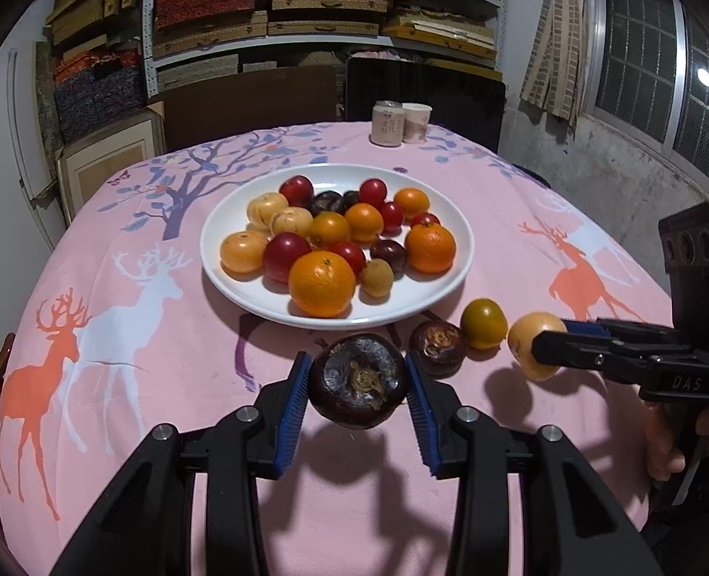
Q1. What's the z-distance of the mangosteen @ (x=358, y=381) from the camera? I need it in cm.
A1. Roughly 10.6 centimeters

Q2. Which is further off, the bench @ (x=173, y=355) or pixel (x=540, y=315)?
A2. The bench @ (x=173, y=355)

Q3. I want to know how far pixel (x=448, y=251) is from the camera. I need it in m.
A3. Roughly 0.230 meters

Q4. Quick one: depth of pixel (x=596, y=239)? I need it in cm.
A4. Roughly 32.9 centimeters

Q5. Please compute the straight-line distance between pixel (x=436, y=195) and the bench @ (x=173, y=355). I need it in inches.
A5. Roughly 12.0 inches

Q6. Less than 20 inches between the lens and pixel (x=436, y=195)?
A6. Yep

